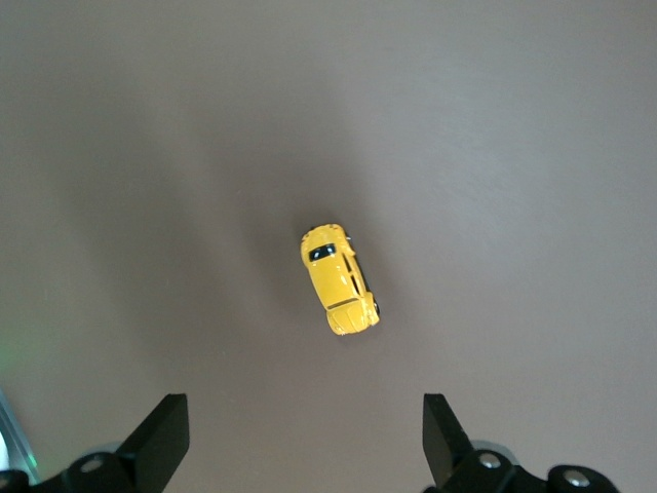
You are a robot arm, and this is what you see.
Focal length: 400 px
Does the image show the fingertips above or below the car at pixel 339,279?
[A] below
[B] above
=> [A] below
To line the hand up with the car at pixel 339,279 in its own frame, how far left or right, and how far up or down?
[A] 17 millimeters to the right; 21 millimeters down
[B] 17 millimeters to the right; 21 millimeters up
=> [B] 17 millimeters to the right; 21 millimeters up
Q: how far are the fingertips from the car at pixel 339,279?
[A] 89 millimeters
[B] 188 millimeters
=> [B] 188 millimeters
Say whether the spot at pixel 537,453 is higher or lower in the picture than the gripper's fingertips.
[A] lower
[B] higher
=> [A] lower
